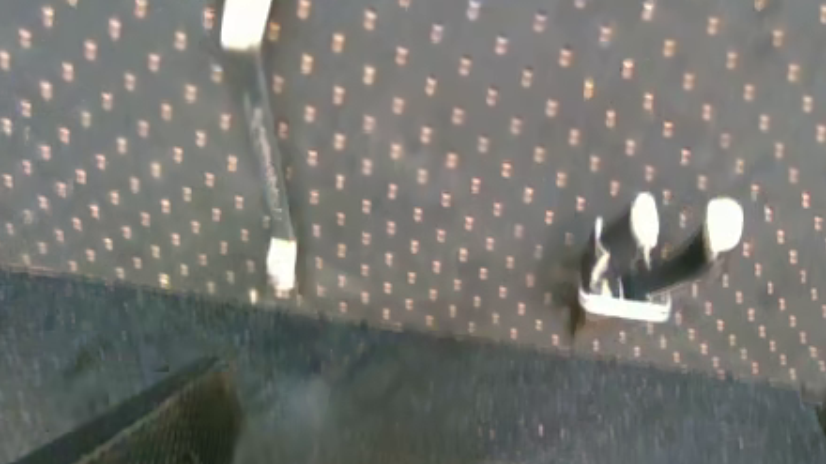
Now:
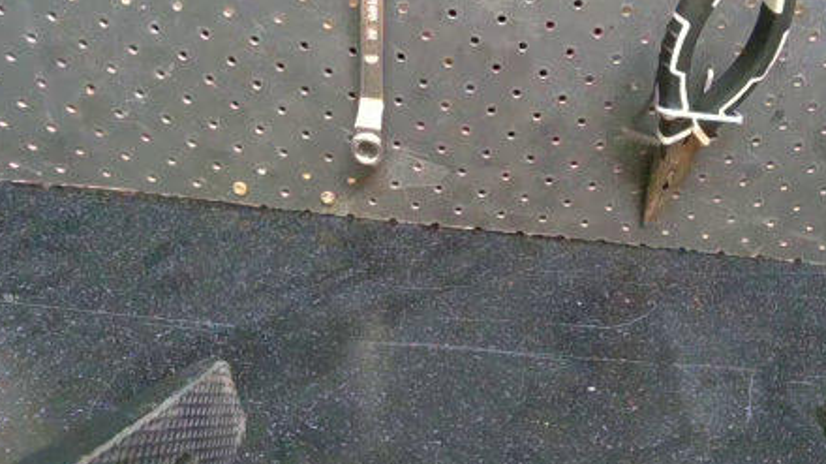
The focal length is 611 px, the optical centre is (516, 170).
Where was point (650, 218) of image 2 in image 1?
[581, 335]
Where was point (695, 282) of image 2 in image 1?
[615, 405]
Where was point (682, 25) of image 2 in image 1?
[603, 252]
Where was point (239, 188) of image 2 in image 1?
[164, 280]
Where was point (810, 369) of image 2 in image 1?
out of view
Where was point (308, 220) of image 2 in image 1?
[236, 315]
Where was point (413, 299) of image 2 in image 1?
[329, 430]
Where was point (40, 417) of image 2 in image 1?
out of view
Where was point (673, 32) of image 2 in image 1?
[595, 251]
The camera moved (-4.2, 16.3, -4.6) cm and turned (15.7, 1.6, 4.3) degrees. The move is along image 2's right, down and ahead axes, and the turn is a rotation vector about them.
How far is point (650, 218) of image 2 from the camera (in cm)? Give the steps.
Same point in image 1: (581, 335)
Lens distortion: small
Without the rotation = (581, 335) rotated by (-15.7, -1.6, -4.3) degrees = (591, 528)
Disparity in y = 528 - 218 = 310 px
Pixels from centre = 528 - 170 = 358 px
Depth = (focal length * move down - pixels from centre * move ahead) / disparity = (611 * 16.3 - 358 * (-4.6)) / 310 = (9959.3 - (-1646.8)) / 310 = 11606.1 / 310 = 37.4 cm
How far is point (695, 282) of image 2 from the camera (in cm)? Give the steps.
Same point in image 1: (615, 405)
Lens distortion: small
Without the rotation = (615, 405) rotated by (-15.7, -1.6, -4.3) degrees = (639, 614)
Disparity in y = 614 - 282 = 332 px
Pixels from centre = 614 - 170 = 444 px
Depth = (focal length * move down - pixels from centre * move ahead) / disparity = (611 * 16.3 - 444 * (-4.6)) / 332 = (9959.3 - (-2042.4)) / 332 = 12001.7 / 332 = 36.1 cm
